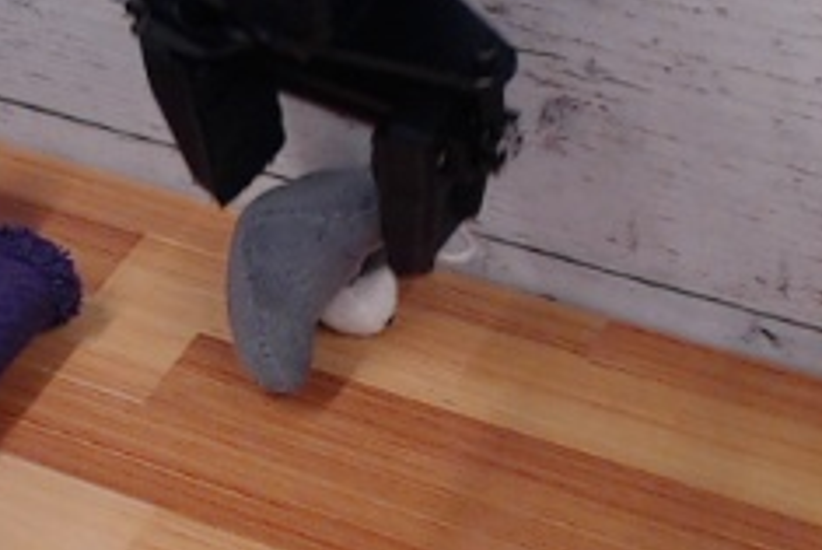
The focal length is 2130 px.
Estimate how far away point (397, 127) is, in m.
0.448
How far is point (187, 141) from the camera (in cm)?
50.3
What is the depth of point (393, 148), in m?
0.450
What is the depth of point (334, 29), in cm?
44.2
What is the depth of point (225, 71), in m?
0.491
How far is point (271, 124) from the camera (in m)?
0.519
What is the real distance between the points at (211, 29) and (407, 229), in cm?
6.3
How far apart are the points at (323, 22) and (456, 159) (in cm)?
4.2
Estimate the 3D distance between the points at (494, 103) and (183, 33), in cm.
7.8
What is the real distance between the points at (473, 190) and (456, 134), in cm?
3.9
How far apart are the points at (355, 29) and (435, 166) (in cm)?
3.3
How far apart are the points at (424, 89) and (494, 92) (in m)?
0.020
